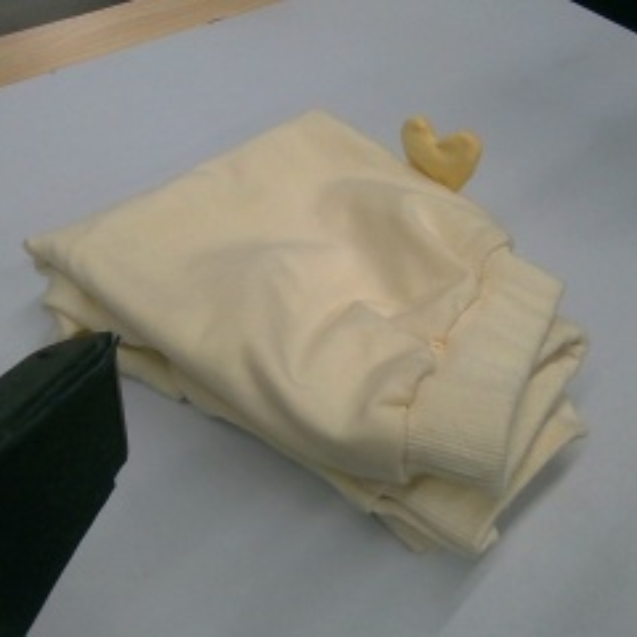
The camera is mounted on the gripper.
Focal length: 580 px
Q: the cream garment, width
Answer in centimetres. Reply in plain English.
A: Width-wise, the cream garment comes in at 19.3 cm.
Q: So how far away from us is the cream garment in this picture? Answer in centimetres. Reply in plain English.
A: The cream garment sits 21.7 cm from the camera.
